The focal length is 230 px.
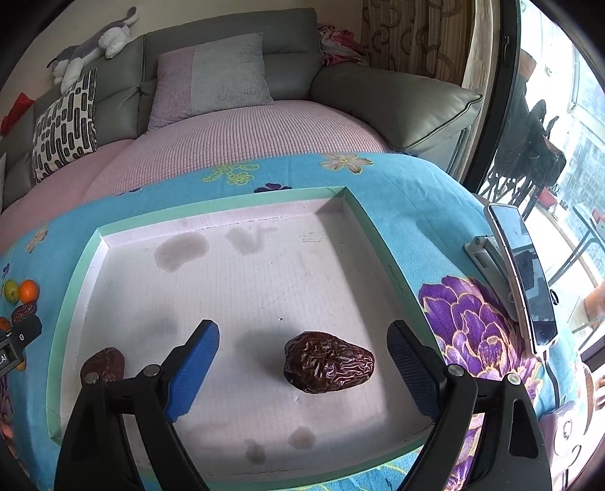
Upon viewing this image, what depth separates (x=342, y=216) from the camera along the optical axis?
0.24 m

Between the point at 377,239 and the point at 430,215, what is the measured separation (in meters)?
0.12

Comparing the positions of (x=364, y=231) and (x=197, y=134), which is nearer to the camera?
(x=364, y=231)

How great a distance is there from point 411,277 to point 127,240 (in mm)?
294

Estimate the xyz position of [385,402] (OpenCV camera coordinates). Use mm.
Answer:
(55, 92, 122)

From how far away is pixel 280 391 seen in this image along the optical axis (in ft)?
0.42

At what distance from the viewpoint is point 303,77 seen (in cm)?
68.9

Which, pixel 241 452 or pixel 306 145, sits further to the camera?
pixel 306 145

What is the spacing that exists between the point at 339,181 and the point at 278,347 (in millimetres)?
224

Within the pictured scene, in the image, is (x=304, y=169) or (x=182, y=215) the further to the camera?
(x=304, y=169)

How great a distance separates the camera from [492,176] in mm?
787

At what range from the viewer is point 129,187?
0.32 metres

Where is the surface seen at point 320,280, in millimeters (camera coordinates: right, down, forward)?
(16, 17, 186)

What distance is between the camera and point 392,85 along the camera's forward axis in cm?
42.1

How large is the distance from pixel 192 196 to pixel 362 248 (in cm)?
21.6

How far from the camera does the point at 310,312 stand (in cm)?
16.7

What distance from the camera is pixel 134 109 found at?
0.60 m
